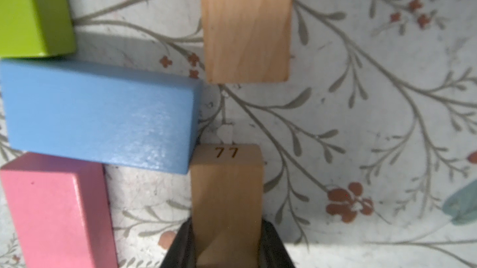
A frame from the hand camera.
lateral gap from the gripper to the light blue block near column 98, row 116 = 1.7 inches left.
the tan block near column 225, row 187 alignment move from the tool axis = 0.1 inches left; 1.2 inches up.
